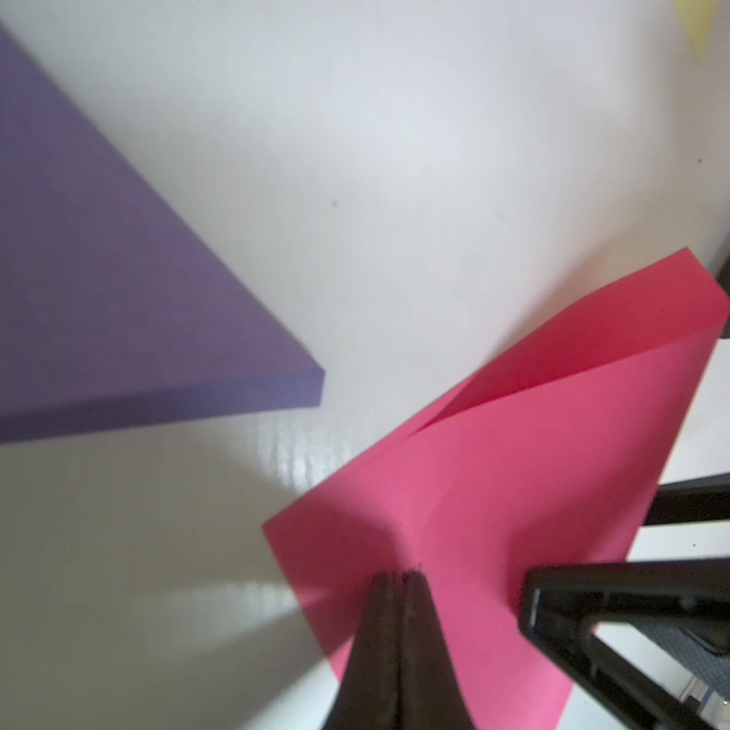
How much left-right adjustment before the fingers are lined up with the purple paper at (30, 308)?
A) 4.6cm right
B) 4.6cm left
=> B) 4.6cm left
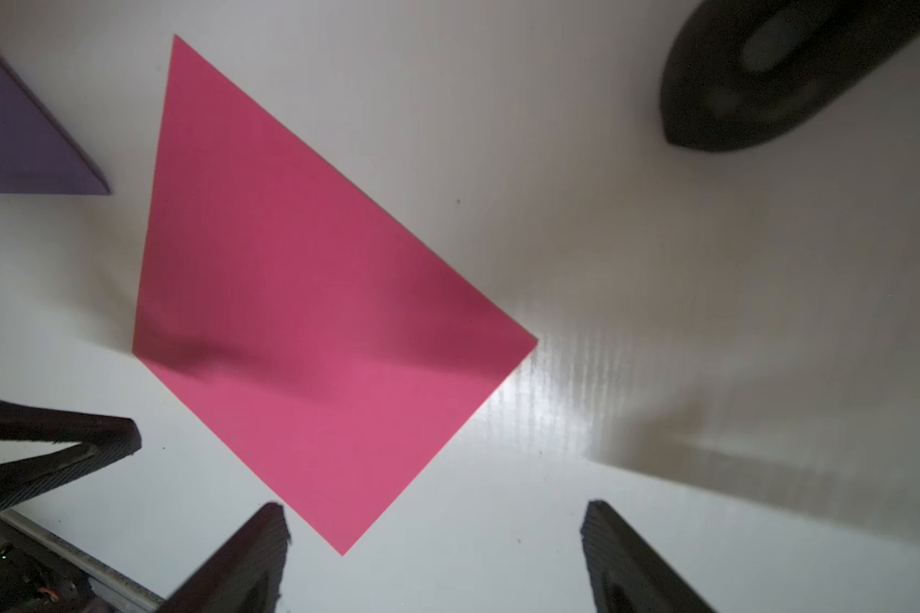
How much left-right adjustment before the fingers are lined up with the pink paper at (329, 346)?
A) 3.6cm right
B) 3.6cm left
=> B) 3.6cm left
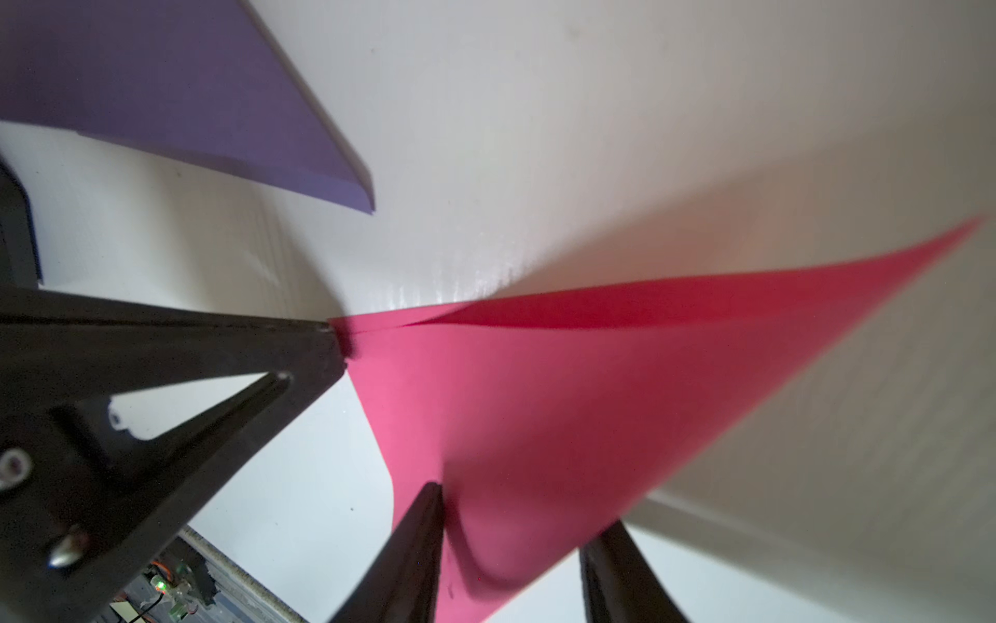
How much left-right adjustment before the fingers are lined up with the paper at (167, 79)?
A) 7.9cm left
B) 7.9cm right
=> A) 7.9cm left
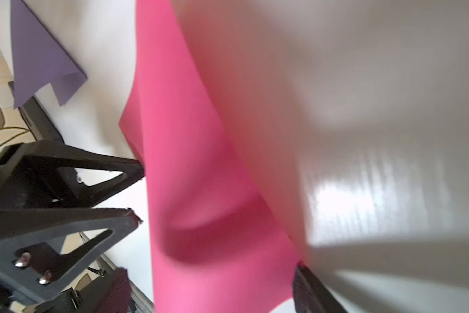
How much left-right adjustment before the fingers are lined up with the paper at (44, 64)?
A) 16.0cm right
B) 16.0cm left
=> B) 16.0cm left
